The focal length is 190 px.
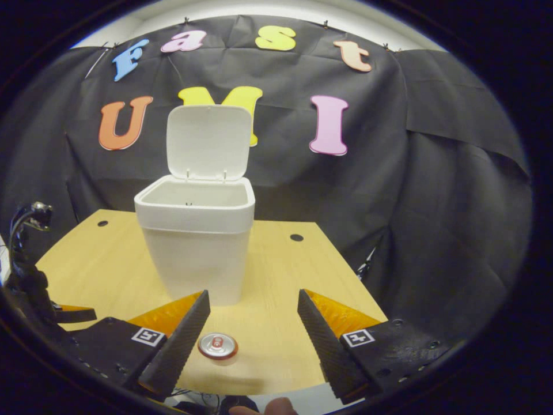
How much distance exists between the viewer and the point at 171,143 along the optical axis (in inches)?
13.53

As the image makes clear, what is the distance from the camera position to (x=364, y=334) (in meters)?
0.064

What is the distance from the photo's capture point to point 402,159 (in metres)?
0.716

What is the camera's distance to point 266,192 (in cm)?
75.7

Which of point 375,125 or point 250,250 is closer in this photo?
point 250,250

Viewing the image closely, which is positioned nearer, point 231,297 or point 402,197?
point 231,297

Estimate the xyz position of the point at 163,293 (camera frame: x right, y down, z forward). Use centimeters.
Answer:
(-27.5, 24.3, 34.7)

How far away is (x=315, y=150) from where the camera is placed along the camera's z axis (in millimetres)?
701

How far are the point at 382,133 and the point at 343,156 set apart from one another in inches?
10.52

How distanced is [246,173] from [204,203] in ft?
1.090

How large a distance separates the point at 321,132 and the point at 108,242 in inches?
37.43

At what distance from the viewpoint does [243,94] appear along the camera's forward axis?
602mm

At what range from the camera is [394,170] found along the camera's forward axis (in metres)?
0.745

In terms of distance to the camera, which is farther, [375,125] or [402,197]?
[402,197]

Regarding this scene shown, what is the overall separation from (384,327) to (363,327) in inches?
0.61

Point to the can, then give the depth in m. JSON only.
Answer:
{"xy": [217, 346], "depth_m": 0.201}

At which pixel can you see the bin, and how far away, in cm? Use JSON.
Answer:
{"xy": [197, 241], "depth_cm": 26.6}

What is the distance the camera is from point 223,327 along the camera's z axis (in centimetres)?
30.8

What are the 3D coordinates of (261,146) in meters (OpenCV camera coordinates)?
(-0.053, -0.273, 0.688)
